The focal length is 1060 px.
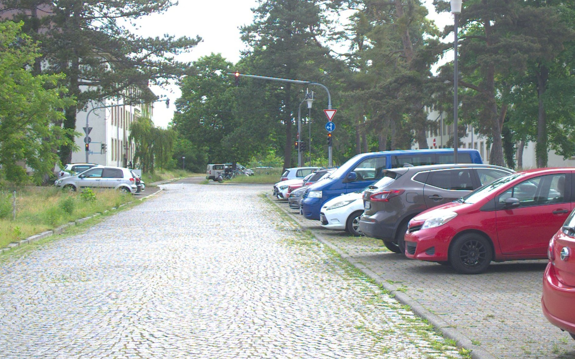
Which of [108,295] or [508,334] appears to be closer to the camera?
[508,334]

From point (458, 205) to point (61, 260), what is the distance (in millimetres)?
6467

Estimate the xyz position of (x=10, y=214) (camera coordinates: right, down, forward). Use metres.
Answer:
(-6.78, 0.85, 25.86)

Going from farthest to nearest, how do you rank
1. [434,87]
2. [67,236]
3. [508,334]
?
[434,87] → [67,236] → [508,334]

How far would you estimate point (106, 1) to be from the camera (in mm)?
66447

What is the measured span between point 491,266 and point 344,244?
683 cm

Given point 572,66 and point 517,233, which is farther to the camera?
point 572,66

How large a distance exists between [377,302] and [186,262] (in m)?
4.80

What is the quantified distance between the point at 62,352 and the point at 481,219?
789 centimetres

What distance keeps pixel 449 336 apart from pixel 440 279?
4.91 m

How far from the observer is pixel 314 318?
10.8 m

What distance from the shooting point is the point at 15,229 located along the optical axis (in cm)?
2232

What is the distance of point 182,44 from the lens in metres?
69.4

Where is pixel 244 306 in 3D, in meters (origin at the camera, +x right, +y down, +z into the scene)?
(-0.46, 1.36, 11.40)

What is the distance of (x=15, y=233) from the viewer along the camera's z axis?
72.9 feet

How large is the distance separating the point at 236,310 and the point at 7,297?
314 centimetres

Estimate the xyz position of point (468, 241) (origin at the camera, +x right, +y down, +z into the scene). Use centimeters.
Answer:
(256, 87, 1499)

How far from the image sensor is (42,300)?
40.0ft

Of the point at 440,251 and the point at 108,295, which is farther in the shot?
the point at 440,251

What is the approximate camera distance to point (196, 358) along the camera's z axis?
827 centimetres

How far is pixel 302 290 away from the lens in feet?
43.1

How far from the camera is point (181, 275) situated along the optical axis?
14.7 meters

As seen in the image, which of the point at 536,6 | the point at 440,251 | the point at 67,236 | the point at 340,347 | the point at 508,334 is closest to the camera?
the point at 340,347
